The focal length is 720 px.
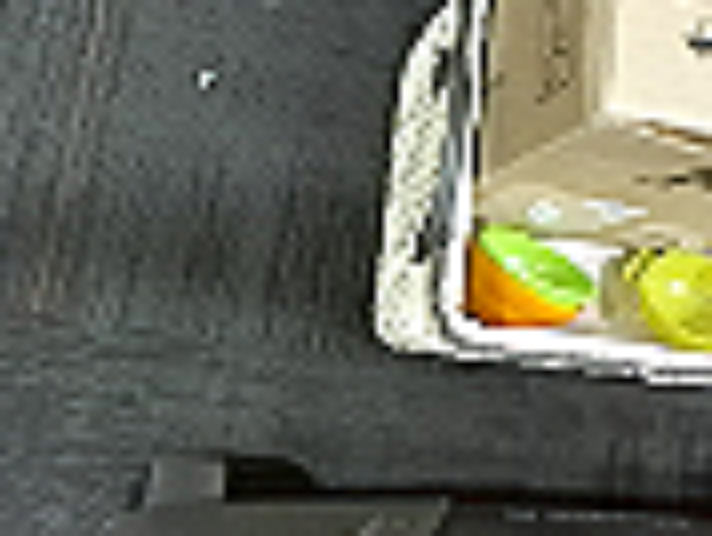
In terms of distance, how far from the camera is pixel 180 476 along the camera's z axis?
52.0cm

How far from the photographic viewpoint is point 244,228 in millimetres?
634

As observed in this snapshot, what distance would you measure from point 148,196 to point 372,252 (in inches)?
7.67

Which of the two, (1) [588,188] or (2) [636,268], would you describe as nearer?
(1) [588,188]

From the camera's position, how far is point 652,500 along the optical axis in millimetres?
679

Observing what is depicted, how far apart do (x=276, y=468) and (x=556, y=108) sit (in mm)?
389

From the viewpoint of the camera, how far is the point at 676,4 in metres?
0.354

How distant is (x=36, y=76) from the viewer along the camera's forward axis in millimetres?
615

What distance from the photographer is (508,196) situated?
52.2 centimetres

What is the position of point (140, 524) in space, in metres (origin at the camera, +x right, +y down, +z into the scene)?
(-0.123, 0.148, 0.428)

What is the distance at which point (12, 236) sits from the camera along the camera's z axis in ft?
1.964

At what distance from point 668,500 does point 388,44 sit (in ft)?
1.721

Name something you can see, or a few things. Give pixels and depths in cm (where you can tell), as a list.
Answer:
- cream basket (428, 180)
- floor (36, 180): 60.6 cm

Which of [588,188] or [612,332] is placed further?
[612,332]

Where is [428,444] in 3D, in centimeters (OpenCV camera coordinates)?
(6.6, 16.0, 64.5)

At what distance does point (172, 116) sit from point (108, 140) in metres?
0.055

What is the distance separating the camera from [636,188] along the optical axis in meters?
0.449
